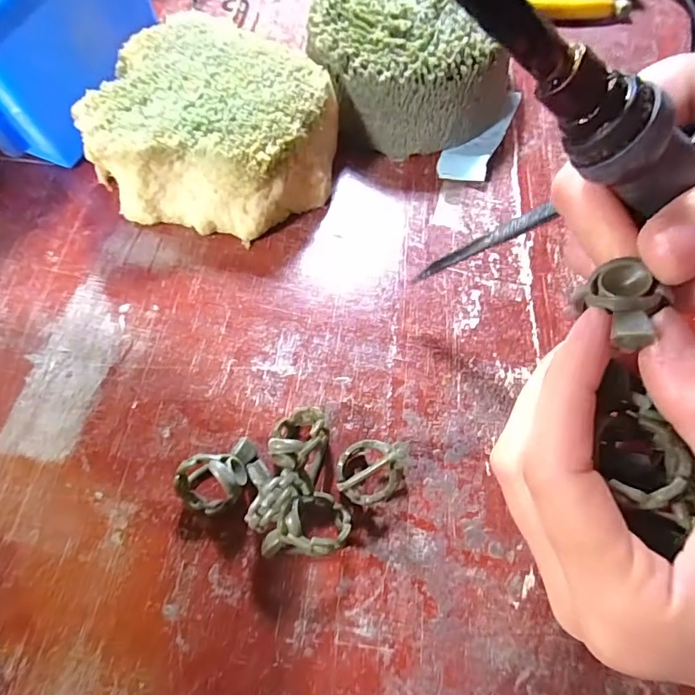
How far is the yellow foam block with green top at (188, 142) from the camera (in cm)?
23.1
